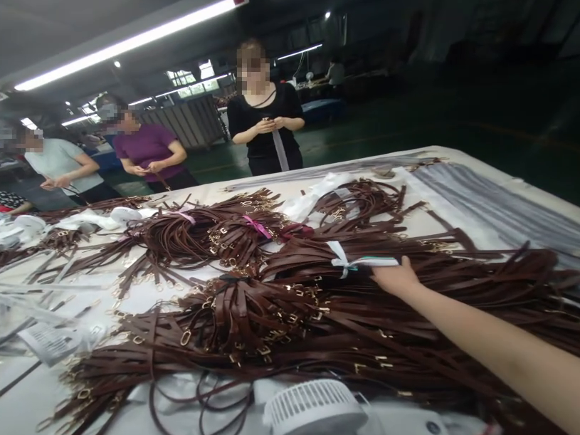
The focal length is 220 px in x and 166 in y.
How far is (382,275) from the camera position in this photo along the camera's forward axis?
0.592 meters

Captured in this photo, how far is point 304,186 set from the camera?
143.1 cm

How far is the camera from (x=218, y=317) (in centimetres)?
52.2

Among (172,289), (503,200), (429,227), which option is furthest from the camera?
(503,200)

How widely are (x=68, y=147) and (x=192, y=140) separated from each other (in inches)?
183.10

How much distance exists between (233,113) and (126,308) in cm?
158.2

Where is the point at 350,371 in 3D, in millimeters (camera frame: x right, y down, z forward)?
(128, 444, 492)

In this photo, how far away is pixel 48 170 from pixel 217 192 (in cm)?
146.3

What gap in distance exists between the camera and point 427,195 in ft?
3.876

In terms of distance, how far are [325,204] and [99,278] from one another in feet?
3.934

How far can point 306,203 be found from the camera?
117.7 centimetres

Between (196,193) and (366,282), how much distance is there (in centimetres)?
139.2

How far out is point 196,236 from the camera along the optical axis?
1.039m

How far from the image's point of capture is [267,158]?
5.382 ft

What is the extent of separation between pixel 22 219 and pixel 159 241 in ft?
5.363

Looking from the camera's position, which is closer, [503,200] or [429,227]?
[429,227]

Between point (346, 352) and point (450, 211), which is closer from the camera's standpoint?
point (346, 352)

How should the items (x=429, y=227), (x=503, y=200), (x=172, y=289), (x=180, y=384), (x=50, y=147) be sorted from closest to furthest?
(x=180, y=384), (x=172, y=289), (x=429, y=227), (x=503, y=200), (x=50, y=147)

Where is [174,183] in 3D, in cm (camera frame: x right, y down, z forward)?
(-90.8, -36.5, 165.3)

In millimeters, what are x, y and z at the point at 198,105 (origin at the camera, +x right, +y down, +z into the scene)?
(-2408, -3903, 5843)

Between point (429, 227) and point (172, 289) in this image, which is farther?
point (429, 227)

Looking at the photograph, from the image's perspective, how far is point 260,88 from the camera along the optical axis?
4.434ft

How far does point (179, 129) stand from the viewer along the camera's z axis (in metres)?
5.842
